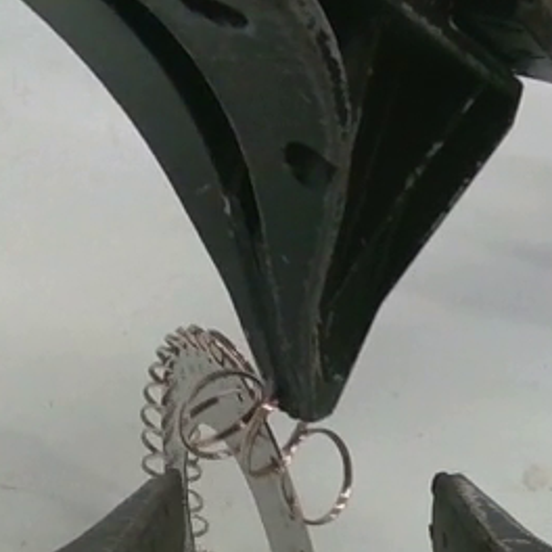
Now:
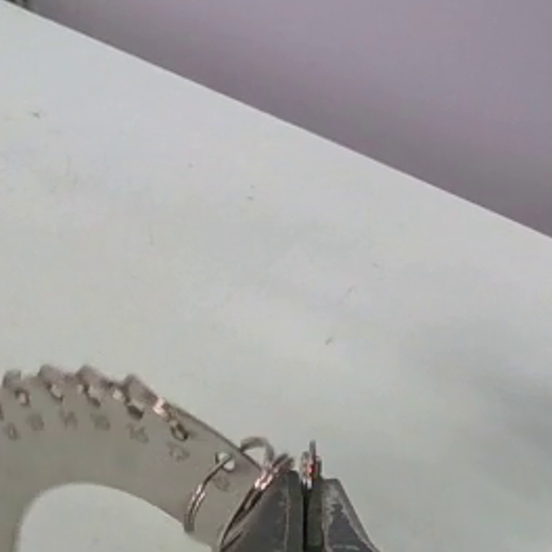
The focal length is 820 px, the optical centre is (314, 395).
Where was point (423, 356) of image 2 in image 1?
hidden
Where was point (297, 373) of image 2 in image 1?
hidden
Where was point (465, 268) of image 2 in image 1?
hidden
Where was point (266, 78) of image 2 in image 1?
out of view
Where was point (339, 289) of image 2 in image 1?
hidden
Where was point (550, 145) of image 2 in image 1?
out of view
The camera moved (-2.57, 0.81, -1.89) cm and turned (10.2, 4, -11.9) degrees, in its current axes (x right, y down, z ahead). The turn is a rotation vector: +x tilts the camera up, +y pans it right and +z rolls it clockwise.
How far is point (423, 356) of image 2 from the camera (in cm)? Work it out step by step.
Same point in image 1: hidden, so can't triangulate
Depth by eye ≈ 51.3 cm
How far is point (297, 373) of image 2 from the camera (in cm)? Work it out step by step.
Same point in image 1: hidden, so can't triangulate
Depth by eye ≈ 47.0 cm
